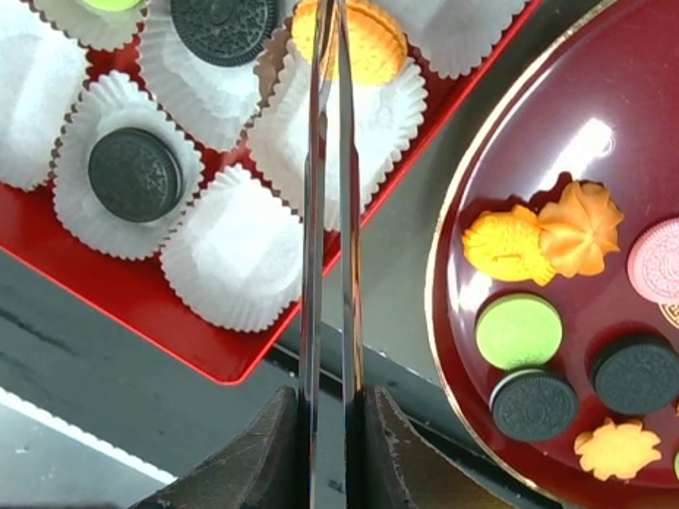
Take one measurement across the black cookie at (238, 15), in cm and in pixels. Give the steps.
Real size ~ 4.6 cm
Edges: (171, 15), (277, 15)
Apparent size = 277 - 171 = 106 px
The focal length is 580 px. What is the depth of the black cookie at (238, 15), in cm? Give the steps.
Distance from the camera = focal length * real size / apparent size = 580 * 4.6 / 106 = 25.2 cm
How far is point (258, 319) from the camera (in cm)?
30.6
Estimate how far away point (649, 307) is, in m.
0.296
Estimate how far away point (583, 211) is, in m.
0.259
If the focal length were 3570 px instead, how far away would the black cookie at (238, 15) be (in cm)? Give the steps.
Distance from the camera = focal length * real size / apparent size = 3570 * 4.6 / 106 = 154.9 cm
